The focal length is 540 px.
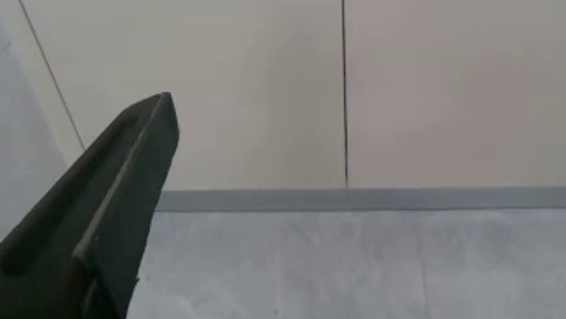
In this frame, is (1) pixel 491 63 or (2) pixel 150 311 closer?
(1) pixel 491 63

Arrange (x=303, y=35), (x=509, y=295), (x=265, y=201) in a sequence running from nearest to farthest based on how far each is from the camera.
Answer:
(x=303, y=35) → (x=509, y=295) → (x=265, y=201)

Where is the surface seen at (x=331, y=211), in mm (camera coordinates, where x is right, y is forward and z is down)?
(93, 1018, 98)

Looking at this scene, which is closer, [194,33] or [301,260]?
[194,33]

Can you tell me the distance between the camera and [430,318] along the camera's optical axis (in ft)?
2.751

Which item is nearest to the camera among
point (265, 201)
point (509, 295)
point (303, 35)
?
point (303, 35)

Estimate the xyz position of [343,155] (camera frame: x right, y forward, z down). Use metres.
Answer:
(0.097, 0.858, -0.007)

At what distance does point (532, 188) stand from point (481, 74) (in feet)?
1.047

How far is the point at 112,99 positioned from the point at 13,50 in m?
0.140

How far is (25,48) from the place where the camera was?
752 millimetres

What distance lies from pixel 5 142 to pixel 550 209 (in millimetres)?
901

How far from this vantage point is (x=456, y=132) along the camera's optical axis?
80.6 cm

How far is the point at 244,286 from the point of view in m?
0.916

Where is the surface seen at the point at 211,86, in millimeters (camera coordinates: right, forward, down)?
(-101, 778, -105)

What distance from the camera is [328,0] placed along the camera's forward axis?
26.53 inches

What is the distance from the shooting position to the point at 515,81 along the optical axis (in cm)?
73.0

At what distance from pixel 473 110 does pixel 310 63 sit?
25.5 cm

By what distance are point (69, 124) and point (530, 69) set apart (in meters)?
0.681

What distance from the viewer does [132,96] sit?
31.46 inches

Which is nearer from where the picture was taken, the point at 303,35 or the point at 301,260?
the point at 303,35

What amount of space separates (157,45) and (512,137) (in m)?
0.543

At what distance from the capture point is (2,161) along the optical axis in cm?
73.8

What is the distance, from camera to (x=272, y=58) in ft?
2.425
